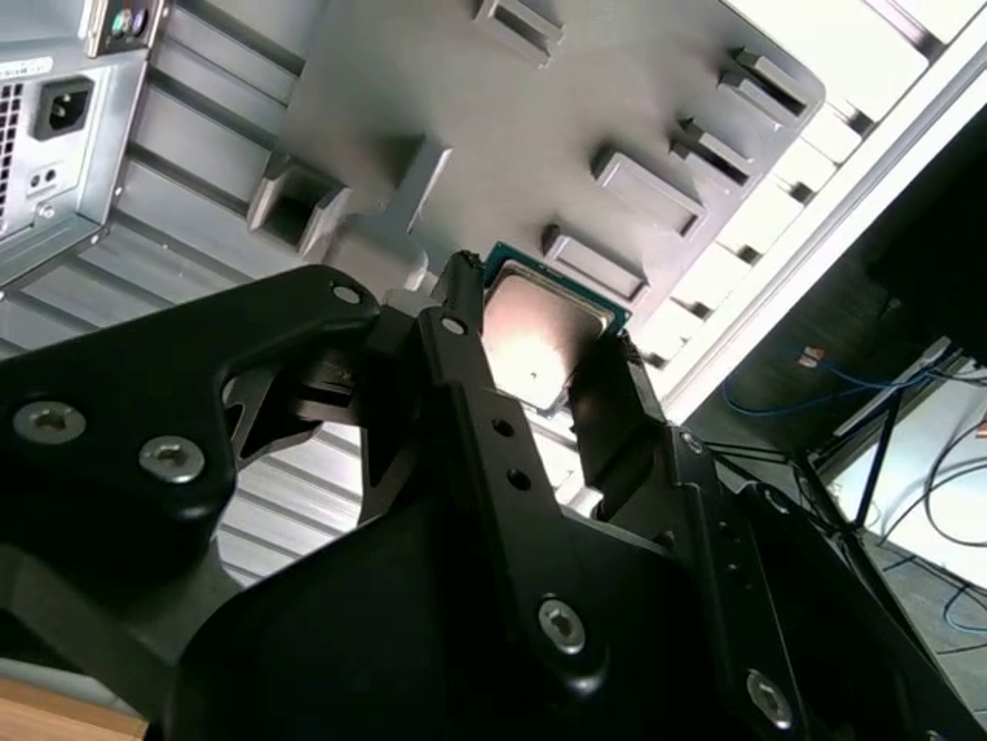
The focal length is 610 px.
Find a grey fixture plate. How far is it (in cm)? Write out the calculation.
Pixel: (398, 73)
Edge pixels: (305, 70), (759, 181)
Apparent span = √((759 - 305)² + (181 - 70)²) = 467 px
True span ≈ 21.7 cm
Depth = focal length · true span / apparent span = 610 · 21.7 / 467 = 28.3 cm
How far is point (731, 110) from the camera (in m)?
0.287
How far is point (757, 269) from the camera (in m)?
0.336
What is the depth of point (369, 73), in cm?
28.3
